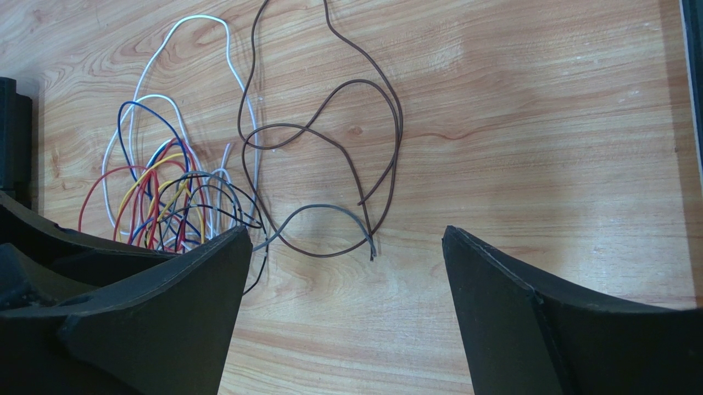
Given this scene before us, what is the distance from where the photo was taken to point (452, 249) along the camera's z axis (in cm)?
13.7

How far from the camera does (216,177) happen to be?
0.880ft

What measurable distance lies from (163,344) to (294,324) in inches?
6.44

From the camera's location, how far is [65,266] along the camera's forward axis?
0.151 m

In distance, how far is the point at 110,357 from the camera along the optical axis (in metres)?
0.064

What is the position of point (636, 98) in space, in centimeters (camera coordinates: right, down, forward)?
(12.8, -4.3, 15.5)

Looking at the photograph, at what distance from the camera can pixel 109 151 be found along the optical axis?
1.115 ft

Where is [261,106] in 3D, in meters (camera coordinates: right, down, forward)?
(-0.061, -0.064, 0.253)

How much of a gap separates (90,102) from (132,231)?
150mm

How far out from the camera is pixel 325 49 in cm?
22.9

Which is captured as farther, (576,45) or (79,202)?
(79,202)

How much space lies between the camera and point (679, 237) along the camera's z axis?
0.483 ft

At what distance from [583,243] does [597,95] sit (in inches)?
2.69

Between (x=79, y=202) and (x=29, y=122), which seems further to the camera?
(x=29, y=122)

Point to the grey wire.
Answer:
(326, 207)

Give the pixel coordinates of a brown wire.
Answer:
[399, 124]

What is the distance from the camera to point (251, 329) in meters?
0.253

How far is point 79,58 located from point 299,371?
38.8 cm

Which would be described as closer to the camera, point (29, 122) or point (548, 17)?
point (548, 17)
